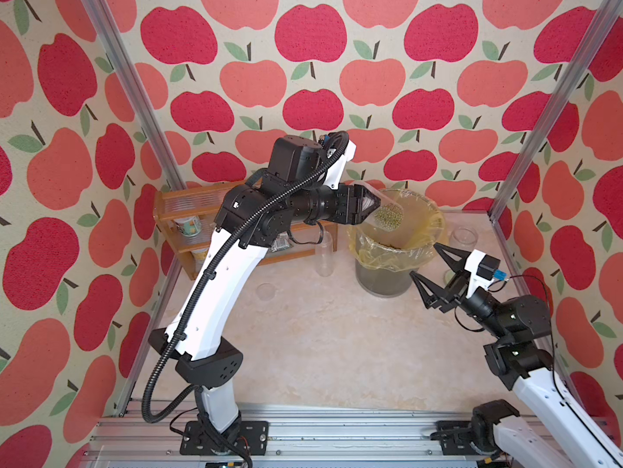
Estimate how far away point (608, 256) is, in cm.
76.2
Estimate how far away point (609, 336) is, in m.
0.758
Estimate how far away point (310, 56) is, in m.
0.863
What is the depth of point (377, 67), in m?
0.883
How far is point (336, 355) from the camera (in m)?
0.886
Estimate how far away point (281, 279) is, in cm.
104.7
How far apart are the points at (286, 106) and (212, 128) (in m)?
0.252
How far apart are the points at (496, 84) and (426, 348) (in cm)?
78.0
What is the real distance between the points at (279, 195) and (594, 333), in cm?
87.9
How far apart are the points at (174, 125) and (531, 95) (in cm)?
107.4
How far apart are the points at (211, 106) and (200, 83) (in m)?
0.067
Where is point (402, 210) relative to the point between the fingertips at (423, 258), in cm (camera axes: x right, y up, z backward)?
-4.0, 9.9, -1.1
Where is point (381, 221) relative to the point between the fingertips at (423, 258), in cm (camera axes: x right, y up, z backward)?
-8.0, 7.7, -2.2
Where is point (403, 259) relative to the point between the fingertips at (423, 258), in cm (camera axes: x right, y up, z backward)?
-0.5, -0.9, -14.0
